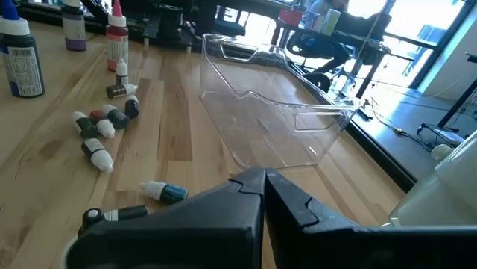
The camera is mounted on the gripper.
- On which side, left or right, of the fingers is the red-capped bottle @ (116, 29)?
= left
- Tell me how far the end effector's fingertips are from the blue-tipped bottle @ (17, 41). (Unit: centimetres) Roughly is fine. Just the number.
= 35
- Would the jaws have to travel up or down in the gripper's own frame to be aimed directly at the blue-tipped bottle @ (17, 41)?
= up
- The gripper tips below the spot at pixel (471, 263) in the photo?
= no
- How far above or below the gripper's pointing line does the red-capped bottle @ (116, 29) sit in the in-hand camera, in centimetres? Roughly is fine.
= up 8
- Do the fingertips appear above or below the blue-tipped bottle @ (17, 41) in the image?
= below
